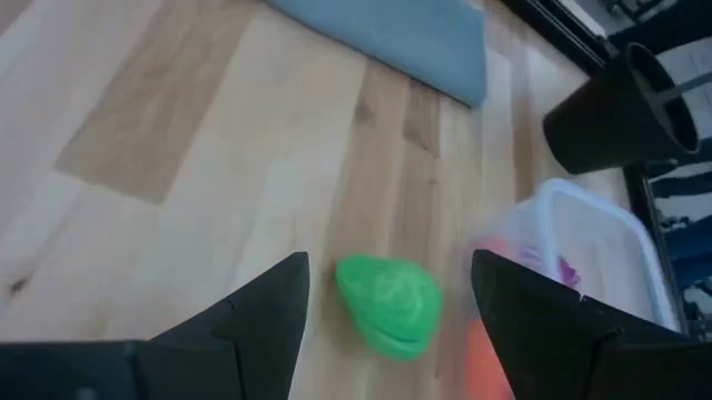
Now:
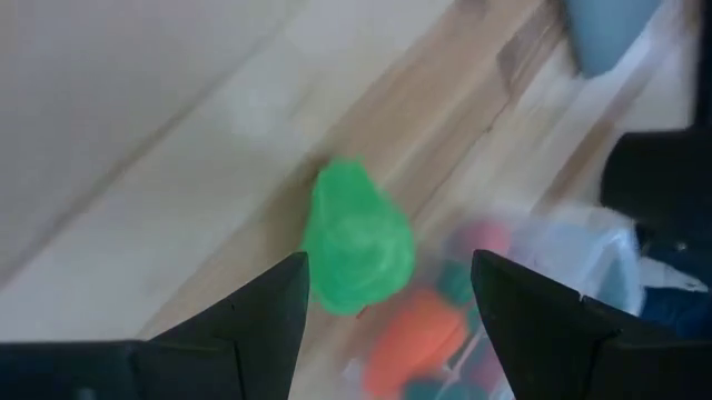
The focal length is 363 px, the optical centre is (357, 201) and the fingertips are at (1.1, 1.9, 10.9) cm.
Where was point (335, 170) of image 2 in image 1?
[344, 268]
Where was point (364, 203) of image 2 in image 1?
[380, 267]
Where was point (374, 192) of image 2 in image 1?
[382, 261]
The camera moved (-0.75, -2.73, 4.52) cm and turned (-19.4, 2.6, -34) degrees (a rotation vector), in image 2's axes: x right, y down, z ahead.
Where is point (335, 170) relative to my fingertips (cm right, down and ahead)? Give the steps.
In image 1: (344, 268)
Lens distortion: small
Without the rotation = (344, 268) rotated by (19.4, -2.6, 34) degrees = (329, 127)
Parallax in y = 127 - 170 = -43 px
Pixels from centre = 127 - 201 = -74 px
Depth = (focal length * move down - pixels from centre * move ahead) / parallax = (363 * (-2.73) - (-74) * 4.52) / (-43) = (-990.99 - (-334.48)) / (-43) = -656.51 / (-43) = 15.3 cm
Right of the camera = (x - centre x) * depth / focal length = (335 - 357) * 15.3 / 363 = -0.9 cm
Down from the camera = (y - centre y) * depth / focal length = (170 - 201) * 15.3 / 363 = -1.3 cm
From the fingertips = (right, down, depth) - fingertips = (-0.9, -1.3, 15.3) - (1.1, 1.9, 10.9) = (-2.0, -3.2, 4.4) cm
Between the fingers? no
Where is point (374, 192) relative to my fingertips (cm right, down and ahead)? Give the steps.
In image 1: (382, 261)
Lens distortion: small
Without the rotation = (382, 261) rotated by (19.4, -2.6, 34) degrees = (364, 143)
Parallax in y = 143 - 192 = -49 px
Pixels from centre = 143 - 201 = -58 px
Depth = (focal length * move down - pixels from centre * move ahead) / parallax = (363 * (-2.73) - (-58) * 4.52) / (-49) = (-990.99 - (-262.16)) / (-49) = -728.83 / (-49) = 14.9 cm
Right of the camera = (x - centre x) * depth / focal length = (374 - 357) * 14.9 / 363 = 0.7 cm
Down from the camera = (y - centre y) * depth / focal length = (192 - 201) * 14.9 / 363 = -0.4 cm
From the fingertips = (right, down, depth) - fingertips = (0.7, -0.4, 14.9) - (1.1, 1.9, 10.9) = (-0.4, -2.3, 4.0) cm
Between the fingers? no
